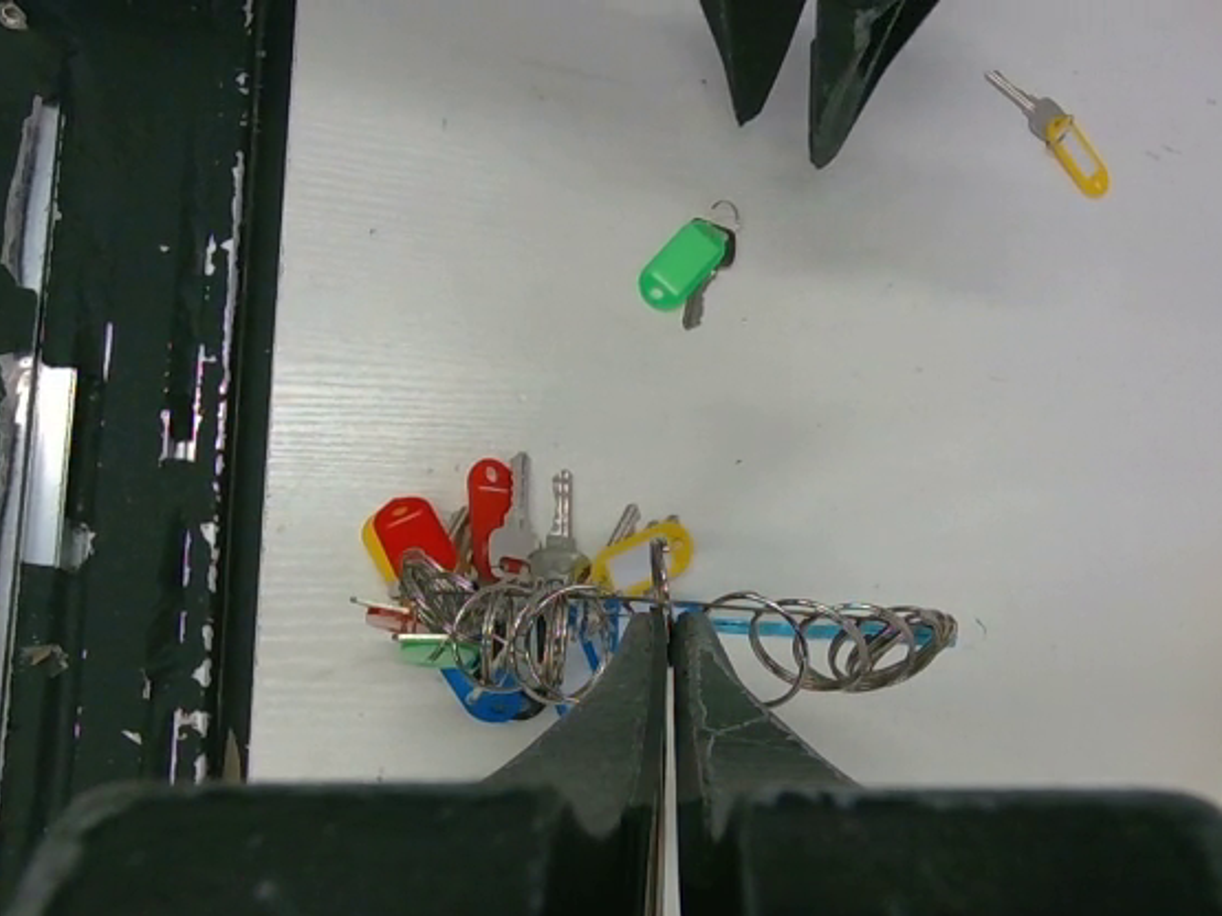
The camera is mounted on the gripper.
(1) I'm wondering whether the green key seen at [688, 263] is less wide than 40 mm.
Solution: Yes
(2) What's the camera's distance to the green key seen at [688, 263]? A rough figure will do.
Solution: 15 in
